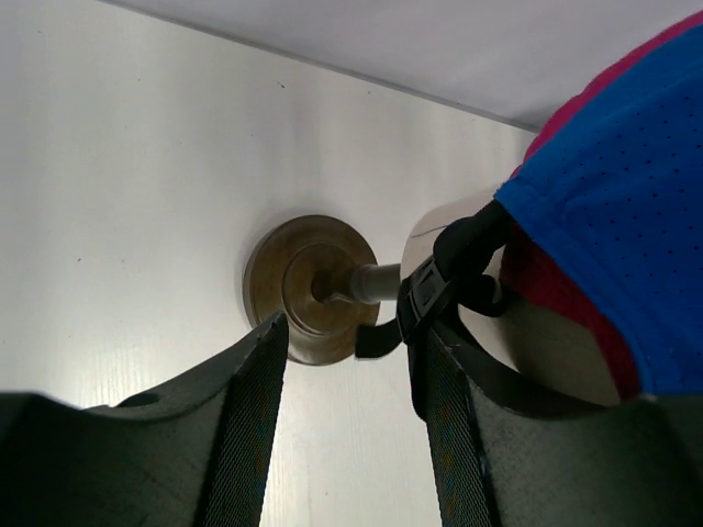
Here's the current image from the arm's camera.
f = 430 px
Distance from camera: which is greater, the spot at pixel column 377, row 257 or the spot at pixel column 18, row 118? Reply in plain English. The spot at pixel column 377, row 257 is further.
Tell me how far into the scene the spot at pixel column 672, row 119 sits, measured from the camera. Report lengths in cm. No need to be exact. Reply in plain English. Roughly 9 cm from the viewpoint.
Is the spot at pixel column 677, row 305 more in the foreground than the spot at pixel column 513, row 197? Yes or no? yes
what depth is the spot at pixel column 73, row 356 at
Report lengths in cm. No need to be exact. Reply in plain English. It's 34 cm away.
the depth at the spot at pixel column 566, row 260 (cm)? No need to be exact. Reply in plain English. 10 cm from the camera.
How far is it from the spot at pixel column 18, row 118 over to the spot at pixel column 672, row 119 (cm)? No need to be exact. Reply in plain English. Straight line: 41 cm.
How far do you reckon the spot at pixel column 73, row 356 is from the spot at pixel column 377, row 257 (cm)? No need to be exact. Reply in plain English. That's roughly 32 cm.
